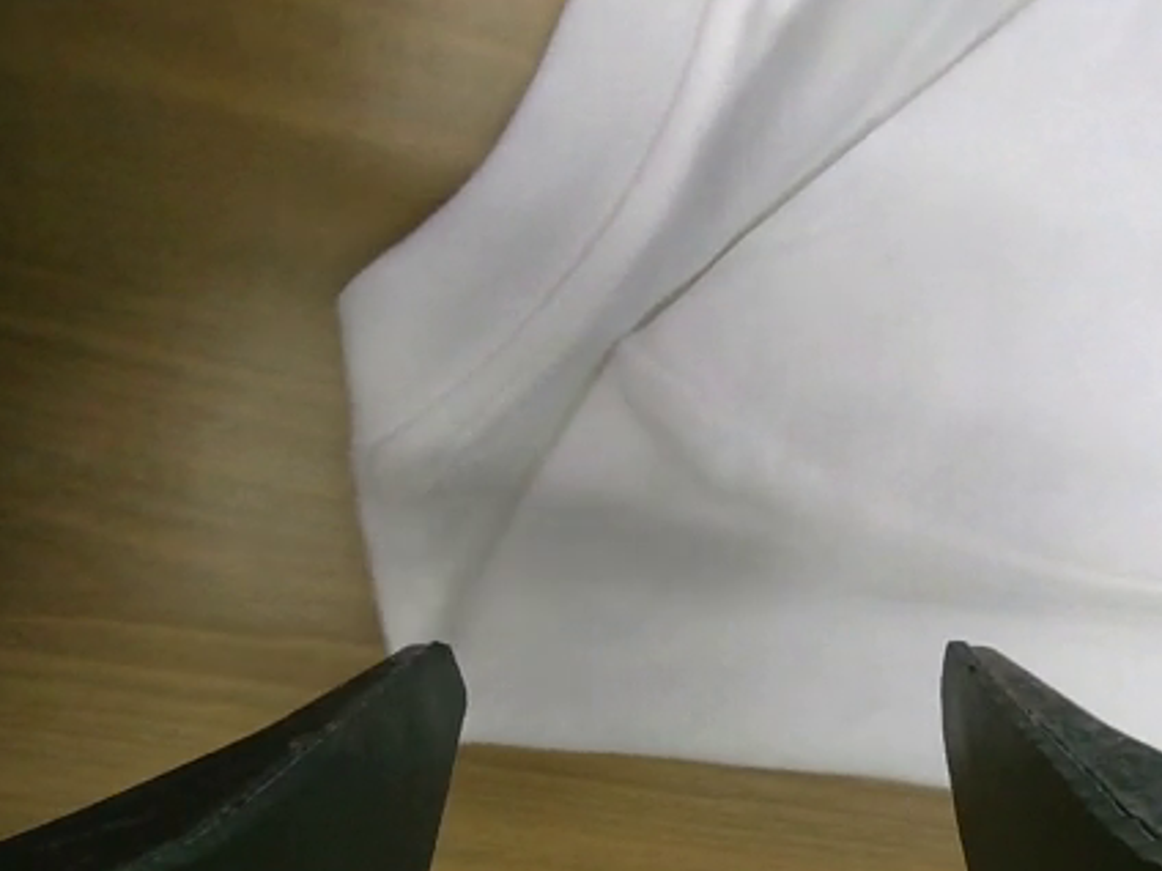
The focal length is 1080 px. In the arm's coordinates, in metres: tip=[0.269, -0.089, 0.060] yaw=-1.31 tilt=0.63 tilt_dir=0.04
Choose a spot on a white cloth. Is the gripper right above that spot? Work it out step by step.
White cloth: at (1078, 275)
Where the gripper would land: (668, 566)
Error right in the picture ≈ 0.073 m
Error up in the picture ≈ 0.051 m
Picture right, in the arm's axes = (cos(yaw), sin(yaw)) = (cos(-1.31), sin(-1.31)) = (0.258, -0.966)
Picture up, in the arm's axes = (-sin(yaw), cos(yaw)) = (0.966, 0.258)
Move = error right · picture right + error up · picture up = 0.073 · (0.258, -0.966) + 0.051 · (0.966, 0.258) = (0.068, -0.057) m
New position = tip + move = (0.269, -0.089) + (0.068, -0.057) = (0.337, -0.146) m
Distance to move = √(0.068² + (-0.057)²) = 0.089 m
Lined up (within 0.02 m)? 0.089 ≥ 0.02, so no
